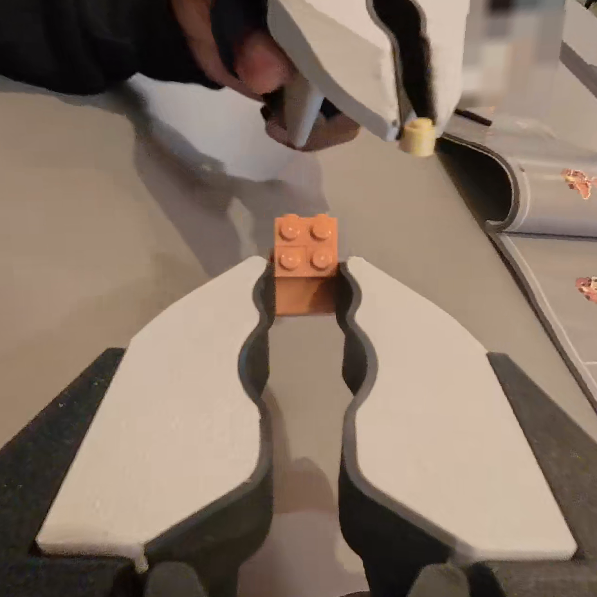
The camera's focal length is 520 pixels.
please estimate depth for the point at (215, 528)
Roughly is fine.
7 centimeters or so.
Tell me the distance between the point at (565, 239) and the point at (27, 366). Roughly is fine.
roughly 31 centimeters
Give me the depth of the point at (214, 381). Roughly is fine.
Around 9 centimeters.
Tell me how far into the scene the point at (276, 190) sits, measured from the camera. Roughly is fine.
Looks like 29 centimeters.
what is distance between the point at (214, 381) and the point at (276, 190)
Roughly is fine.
Straight line: 21 centimeters.
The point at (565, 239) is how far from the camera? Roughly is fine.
Roughly 33 centimeters from the viewpoint.
